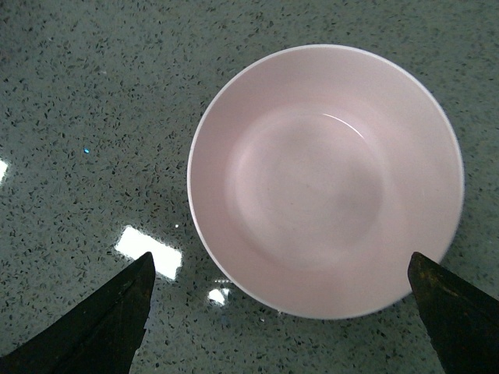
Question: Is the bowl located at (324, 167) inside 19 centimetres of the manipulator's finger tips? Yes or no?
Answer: yes

